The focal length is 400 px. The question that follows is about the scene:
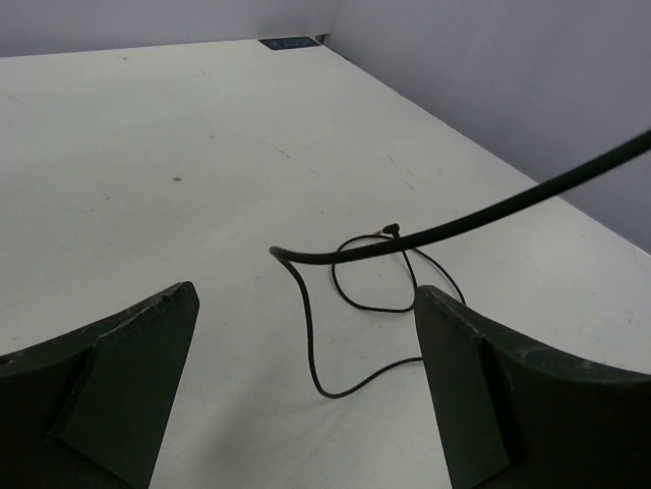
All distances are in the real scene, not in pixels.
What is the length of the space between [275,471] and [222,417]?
39 mm

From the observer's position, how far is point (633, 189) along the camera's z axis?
50.2cm

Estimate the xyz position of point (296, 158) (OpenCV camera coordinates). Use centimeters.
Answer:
(-2.1, -8.8, 39.3)

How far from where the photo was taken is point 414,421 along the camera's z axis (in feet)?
0.79

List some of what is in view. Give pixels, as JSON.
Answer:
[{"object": "thin black cord", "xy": [478, 216]}]

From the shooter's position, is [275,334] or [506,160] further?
[506,160]

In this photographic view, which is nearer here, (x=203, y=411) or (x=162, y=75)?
(x=203, y=411)

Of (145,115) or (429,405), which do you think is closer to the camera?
(429,405)

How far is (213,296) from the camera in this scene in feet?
0.85

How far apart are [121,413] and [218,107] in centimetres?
37.5

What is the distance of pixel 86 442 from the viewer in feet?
0.27

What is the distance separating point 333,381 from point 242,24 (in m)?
0.51

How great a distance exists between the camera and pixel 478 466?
0.294 feet

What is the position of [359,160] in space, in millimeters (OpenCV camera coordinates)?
(44, -93, 424)

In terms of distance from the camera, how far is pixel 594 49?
475 mm

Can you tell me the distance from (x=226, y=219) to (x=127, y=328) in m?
0.21

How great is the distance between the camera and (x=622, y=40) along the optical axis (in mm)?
457

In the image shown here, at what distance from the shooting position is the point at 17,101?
332 mm
